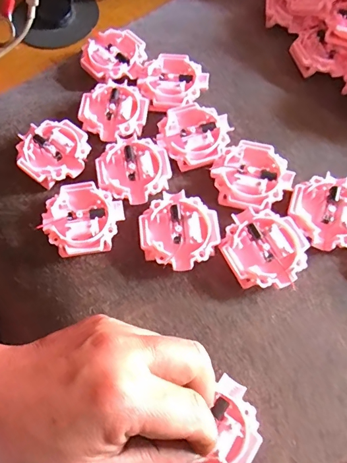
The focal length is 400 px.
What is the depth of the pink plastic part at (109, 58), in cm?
34.3
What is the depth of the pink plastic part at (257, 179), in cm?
29.0
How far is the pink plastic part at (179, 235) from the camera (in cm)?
27.6
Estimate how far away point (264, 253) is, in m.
0.261
